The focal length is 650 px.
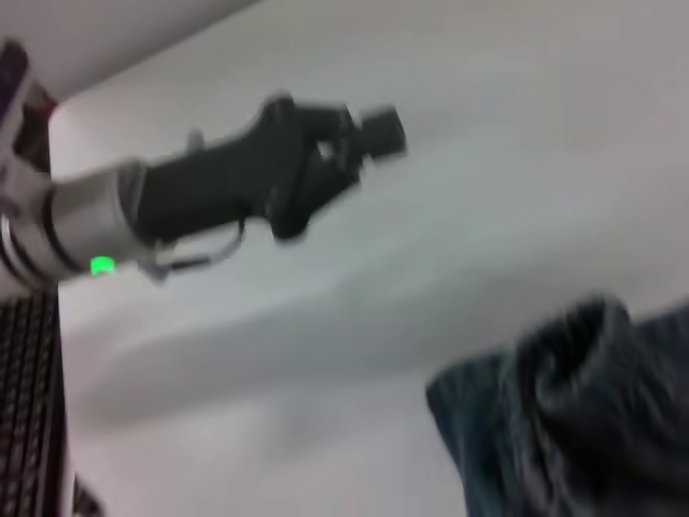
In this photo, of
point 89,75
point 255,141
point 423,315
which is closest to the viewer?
point 255,141

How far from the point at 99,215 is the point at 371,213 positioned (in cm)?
19.7

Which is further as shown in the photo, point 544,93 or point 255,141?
point 544,93

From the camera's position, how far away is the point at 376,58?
1.770 feet

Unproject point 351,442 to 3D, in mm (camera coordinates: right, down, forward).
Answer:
(0, 105, 377)

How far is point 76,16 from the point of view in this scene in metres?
0.627

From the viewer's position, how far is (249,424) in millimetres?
405

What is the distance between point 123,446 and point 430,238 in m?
0.242

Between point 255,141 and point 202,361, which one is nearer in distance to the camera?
point 255,141

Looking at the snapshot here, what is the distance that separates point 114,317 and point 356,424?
21.5cm

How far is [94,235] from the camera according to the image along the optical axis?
0.318 m

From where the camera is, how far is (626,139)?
1.380ft

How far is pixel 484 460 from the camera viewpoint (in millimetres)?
320

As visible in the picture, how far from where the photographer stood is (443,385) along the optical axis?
1.123ft

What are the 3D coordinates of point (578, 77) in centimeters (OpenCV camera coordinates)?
(15.9, -12.8, 46.1)

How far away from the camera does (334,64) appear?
0.553 metres

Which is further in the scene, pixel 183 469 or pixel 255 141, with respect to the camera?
pixel 183 469

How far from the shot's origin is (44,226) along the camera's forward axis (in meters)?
0.319

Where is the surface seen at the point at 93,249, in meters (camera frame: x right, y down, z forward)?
(-0.127, -0.005, 0.322)

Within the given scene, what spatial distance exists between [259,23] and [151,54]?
123 mm

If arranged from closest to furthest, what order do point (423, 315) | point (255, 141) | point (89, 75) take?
point (255, 141) → point (423, 315) → point (89, 75)

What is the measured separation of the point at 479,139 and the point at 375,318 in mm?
151

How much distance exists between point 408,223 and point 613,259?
0.131 metres
